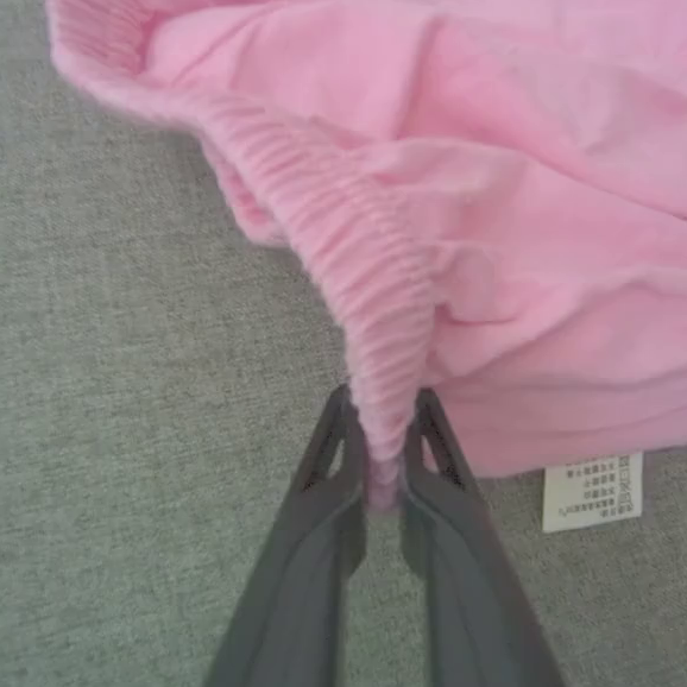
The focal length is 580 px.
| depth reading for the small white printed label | 14.2 centimetres |
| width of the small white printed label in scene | 1.5 centimetres |
